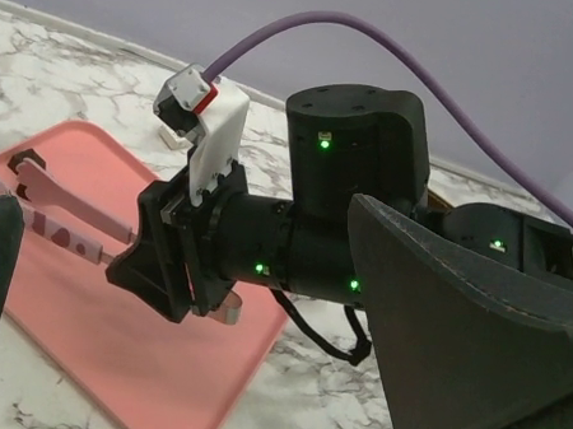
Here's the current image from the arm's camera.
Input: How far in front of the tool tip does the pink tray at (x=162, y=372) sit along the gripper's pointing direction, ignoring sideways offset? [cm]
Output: 6
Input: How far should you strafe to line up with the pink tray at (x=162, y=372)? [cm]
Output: 3 to the left
